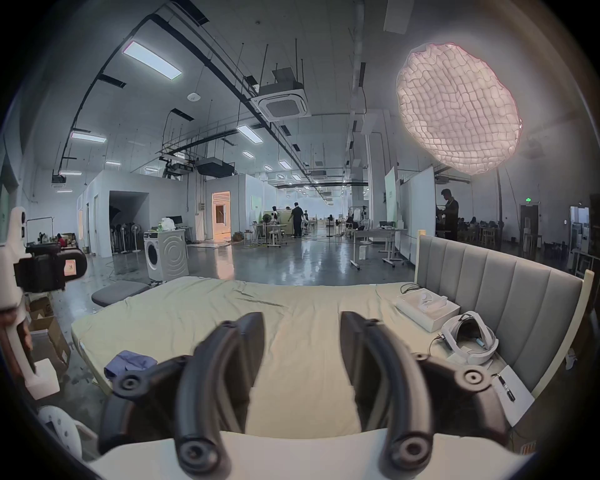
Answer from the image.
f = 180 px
From the camera's viewpoint, the farther of the spot at 320,183 and the spot at 267,246 is the spot at 320,183.
The depth of the spot at 205,249 minus the depth of the spot at 267,332 comes out to 5.05 metres.
The camera is separated from the spot at 195,178 by 6.85 metres.
When the spot at 321,231 and the spot at 396,163 are compared by distance to the camera, the closer is the spot at 396,163.
